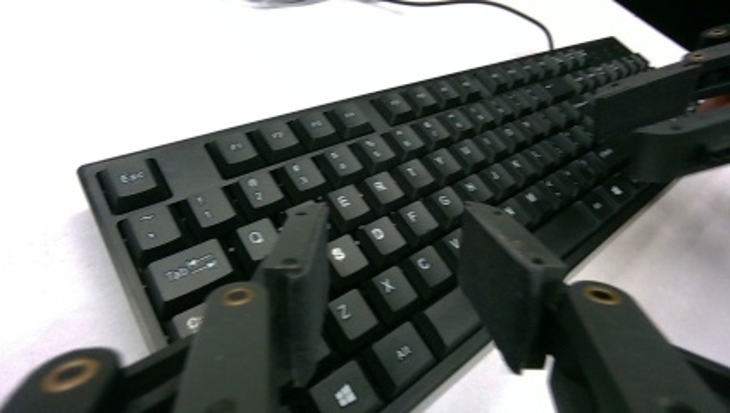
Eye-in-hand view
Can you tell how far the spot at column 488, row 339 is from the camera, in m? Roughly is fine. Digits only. 0.14
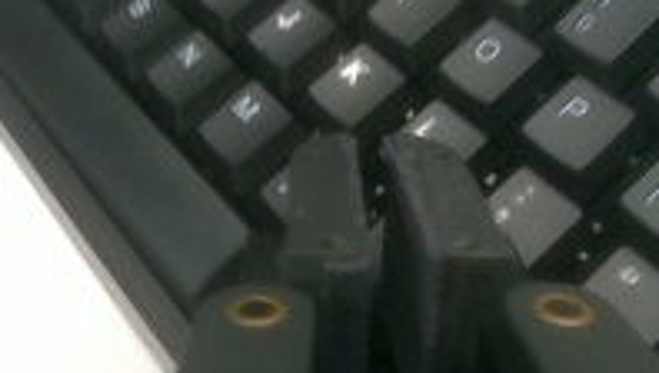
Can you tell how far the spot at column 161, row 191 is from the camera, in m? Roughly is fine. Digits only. 0.13
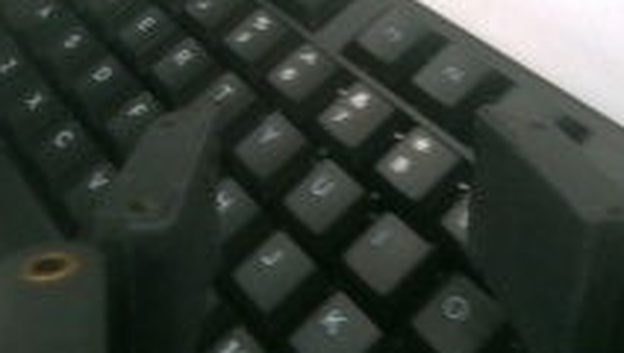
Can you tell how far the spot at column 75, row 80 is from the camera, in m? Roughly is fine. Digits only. 0.18
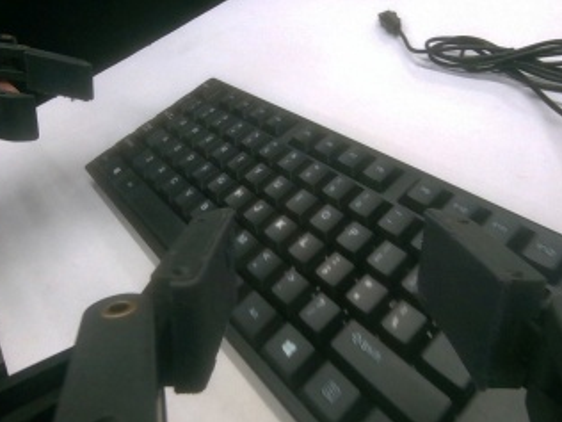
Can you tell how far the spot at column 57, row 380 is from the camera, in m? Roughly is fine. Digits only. 0.06
